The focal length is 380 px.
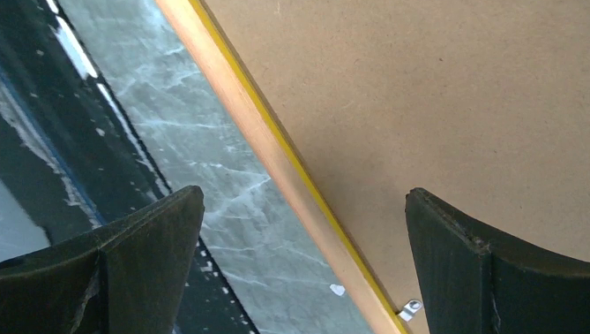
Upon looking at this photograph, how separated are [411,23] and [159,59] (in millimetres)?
132

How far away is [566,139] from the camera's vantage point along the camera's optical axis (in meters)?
0.163

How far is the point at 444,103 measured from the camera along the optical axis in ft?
0.556

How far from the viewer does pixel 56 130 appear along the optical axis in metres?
0.243

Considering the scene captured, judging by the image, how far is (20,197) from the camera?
0.906ft

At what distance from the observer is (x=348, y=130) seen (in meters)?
0.186

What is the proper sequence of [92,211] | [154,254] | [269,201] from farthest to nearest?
[92,211]
[269,201]
[154,254]

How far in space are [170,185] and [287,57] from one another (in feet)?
0.383

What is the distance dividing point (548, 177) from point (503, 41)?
6.9 centimetres

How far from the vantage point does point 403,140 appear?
0.598ft

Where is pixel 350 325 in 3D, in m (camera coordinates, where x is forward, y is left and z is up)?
(0.257, -0.037, -0.105)

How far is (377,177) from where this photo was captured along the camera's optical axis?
0.194 meters

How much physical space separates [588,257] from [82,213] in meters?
0.303

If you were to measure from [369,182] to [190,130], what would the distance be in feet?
0.346

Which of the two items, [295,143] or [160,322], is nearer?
[160,322]

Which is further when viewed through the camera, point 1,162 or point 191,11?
point 1,162

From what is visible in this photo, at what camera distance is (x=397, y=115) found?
0.581 ft

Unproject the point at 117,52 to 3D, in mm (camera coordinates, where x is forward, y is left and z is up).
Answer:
(212, 97, 63)

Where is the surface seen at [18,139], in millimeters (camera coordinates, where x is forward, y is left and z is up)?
(251, 175, 18)

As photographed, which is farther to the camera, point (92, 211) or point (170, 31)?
point (92, 211)

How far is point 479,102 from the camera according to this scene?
16.5 cm

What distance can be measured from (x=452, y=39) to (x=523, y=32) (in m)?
0.028

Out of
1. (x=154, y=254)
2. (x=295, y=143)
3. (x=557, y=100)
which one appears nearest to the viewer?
(x=154, y=254)
